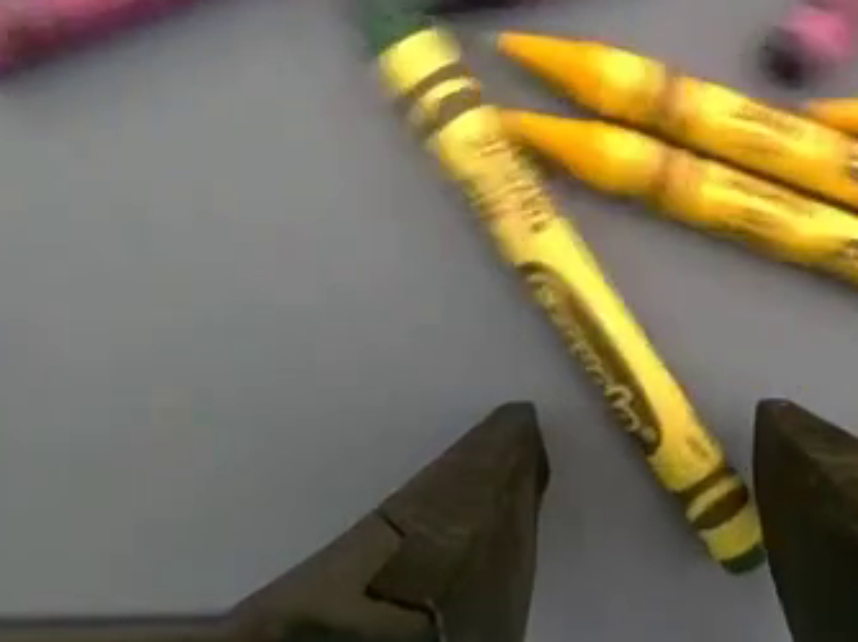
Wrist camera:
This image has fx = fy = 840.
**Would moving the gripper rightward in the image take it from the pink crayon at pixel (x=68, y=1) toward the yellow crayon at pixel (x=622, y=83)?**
Yes

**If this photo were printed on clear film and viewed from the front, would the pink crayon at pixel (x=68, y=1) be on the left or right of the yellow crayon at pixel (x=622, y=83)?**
Left

